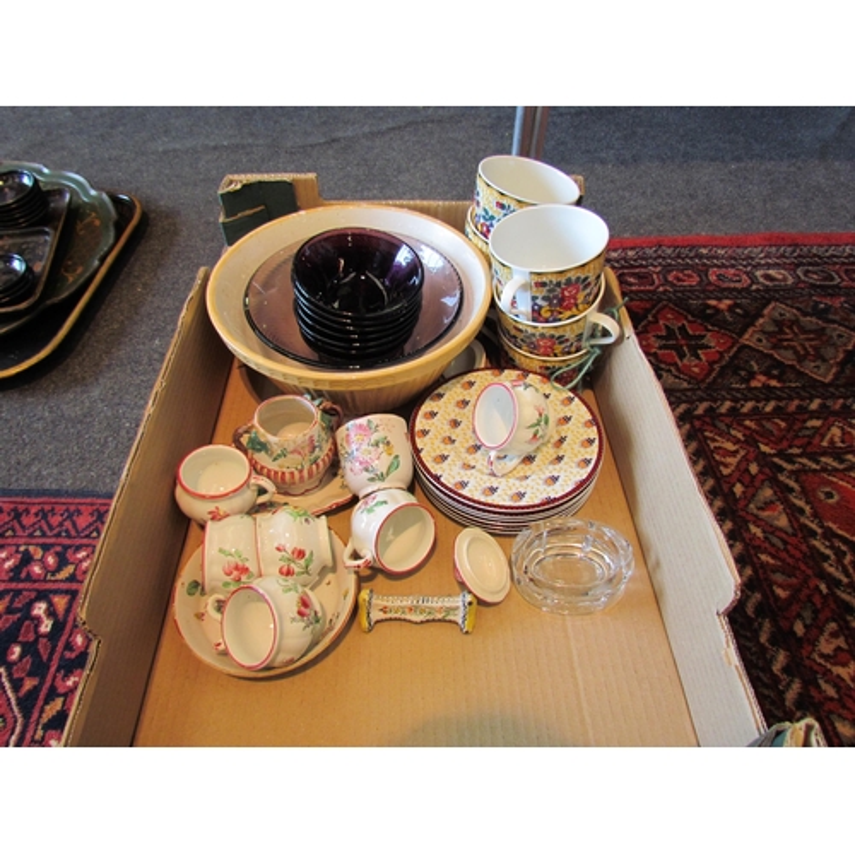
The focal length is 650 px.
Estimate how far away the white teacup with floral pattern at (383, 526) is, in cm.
62.1
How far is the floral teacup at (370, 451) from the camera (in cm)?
63.7
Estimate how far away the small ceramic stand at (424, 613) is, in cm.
61.0
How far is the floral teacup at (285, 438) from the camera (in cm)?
65.0
